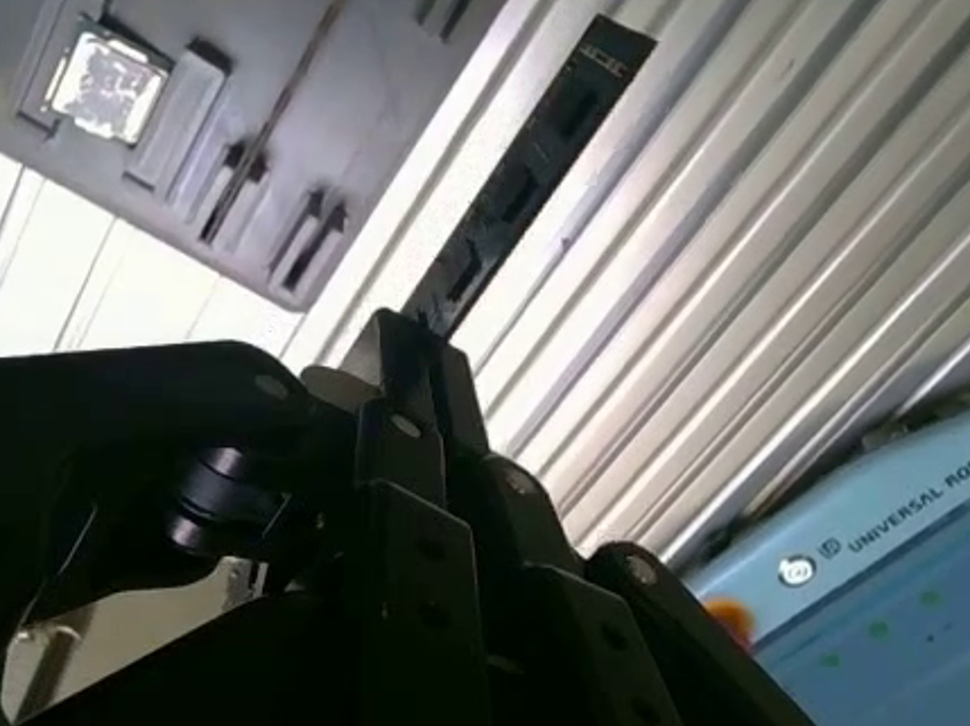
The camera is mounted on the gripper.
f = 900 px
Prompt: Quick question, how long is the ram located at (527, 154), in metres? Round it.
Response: 0.06

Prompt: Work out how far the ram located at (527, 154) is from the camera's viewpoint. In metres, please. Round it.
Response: 0.15

